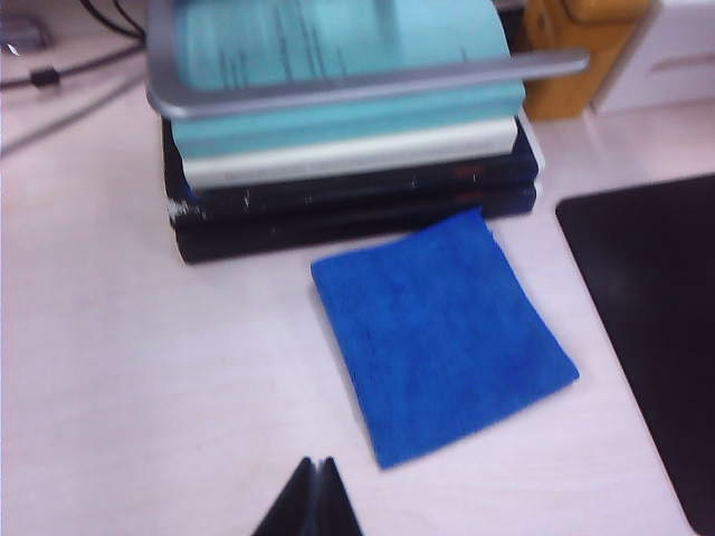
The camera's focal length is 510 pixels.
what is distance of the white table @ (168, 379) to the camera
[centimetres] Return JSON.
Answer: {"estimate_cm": 37.0}
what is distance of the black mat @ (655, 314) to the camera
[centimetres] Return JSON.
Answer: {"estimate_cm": 40.5}
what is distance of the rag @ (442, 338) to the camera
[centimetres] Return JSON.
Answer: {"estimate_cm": 37.9}
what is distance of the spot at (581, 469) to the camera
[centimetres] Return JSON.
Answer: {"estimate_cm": 35.4}
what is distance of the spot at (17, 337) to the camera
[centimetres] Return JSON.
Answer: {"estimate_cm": 37.8}
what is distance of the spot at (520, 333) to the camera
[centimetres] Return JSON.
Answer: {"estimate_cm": 38.3}
